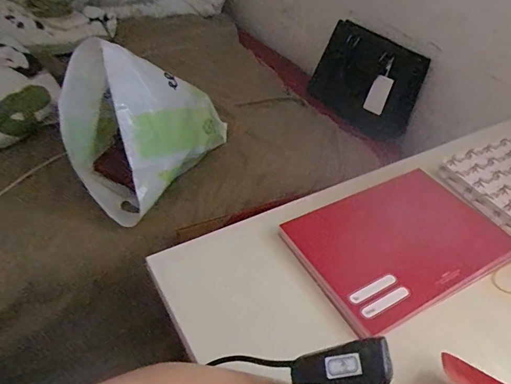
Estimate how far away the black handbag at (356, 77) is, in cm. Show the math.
Edge pixels: (319, 59), (414, 105)
Real size ~ 26.3 cm
Size in the image = sqrt((414 - 319)**2 + (105 - 59)**2) = 106 px
Focal length ~ 410 px
Distance = focal length * real size / size in the image = 410 * 26.3 / 106 = 101.7 cm
